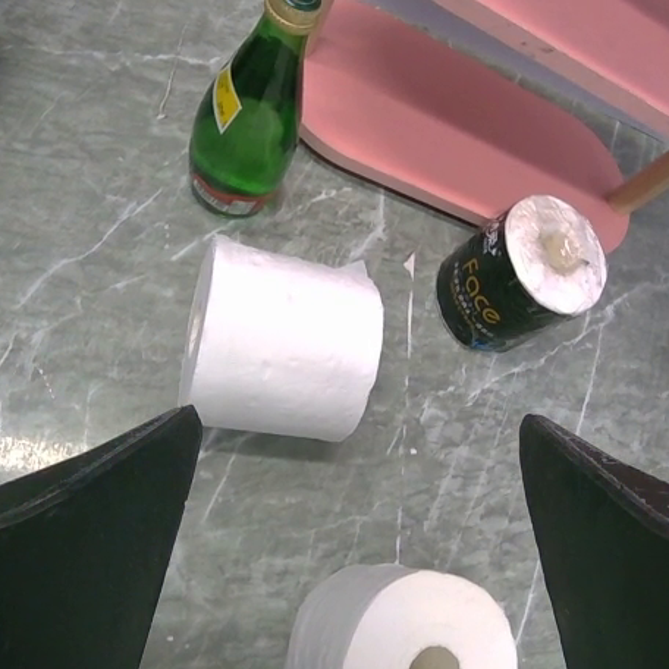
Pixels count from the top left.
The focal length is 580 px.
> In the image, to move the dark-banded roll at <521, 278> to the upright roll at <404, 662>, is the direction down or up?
Down.
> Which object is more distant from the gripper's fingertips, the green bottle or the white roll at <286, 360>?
The green bottle.
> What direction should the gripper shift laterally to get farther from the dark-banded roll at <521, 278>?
Left.
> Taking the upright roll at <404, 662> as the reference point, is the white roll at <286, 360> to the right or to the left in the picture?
Left.
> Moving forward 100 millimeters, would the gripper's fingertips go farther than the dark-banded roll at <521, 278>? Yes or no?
No.
